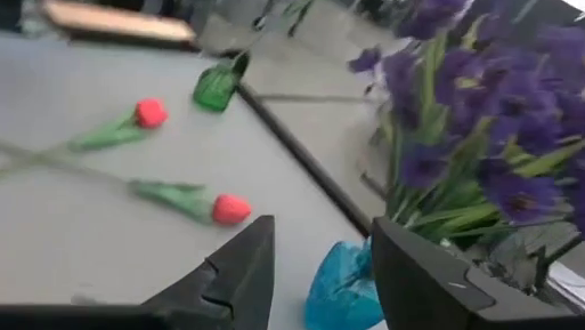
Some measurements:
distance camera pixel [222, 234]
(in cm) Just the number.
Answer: 44.8
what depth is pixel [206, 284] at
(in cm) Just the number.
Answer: 6.4
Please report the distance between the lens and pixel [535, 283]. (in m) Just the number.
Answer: 2.475
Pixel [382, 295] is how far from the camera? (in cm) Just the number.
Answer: 9.5
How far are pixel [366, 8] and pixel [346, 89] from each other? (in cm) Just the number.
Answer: 233.8
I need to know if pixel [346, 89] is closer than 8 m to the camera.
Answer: Yes
